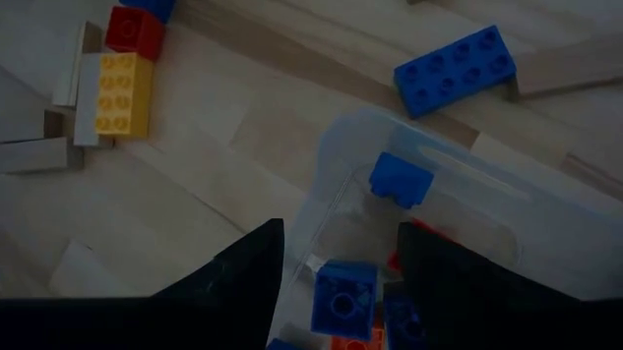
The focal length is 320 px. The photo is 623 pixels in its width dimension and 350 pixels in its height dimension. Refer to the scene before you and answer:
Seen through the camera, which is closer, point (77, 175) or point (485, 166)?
point (485, 166)

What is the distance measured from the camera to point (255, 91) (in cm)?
24.2

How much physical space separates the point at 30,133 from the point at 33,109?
20 mm

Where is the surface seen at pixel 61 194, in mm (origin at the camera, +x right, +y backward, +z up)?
(-215, -274, -17)

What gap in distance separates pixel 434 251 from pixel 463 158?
14.6 cm

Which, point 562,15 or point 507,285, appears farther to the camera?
point 562,15

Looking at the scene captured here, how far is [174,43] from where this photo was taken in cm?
26.0

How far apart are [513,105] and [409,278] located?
165 mm

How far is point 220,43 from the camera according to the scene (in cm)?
25.1

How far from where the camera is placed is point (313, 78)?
0.233 meters

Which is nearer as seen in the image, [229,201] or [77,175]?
[229,201]

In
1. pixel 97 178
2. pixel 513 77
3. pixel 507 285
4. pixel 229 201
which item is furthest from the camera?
pixel 97 178

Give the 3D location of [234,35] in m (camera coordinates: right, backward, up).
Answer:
(-0.060, -0.249, 0.108)

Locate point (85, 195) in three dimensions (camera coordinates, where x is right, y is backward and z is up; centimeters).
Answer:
(-19.1, -26.9, -1.7)

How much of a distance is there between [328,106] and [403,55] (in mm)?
62

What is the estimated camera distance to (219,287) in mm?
61

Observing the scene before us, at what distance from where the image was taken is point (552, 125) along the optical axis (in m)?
0.196

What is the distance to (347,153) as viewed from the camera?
22.3 cm

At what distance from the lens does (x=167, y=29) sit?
0.263 m

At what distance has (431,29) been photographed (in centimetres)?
21.7

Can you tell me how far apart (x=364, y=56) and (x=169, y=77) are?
156mm

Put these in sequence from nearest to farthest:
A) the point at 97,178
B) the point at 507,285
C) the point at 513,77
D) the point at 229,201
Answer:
the point at 507,285 → the point at 513,77 → the point at 229,201 → the point at 97,178

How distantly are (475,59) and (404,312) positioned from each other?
15.6 centimetres
